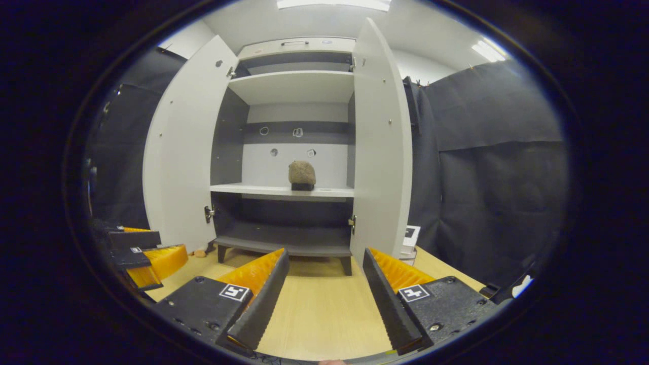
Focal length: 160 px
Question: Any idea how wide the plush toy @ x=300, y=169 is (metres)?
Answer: about 0.069 m

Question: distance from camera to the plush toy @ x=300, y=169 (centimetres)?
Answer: about 40.8 cm

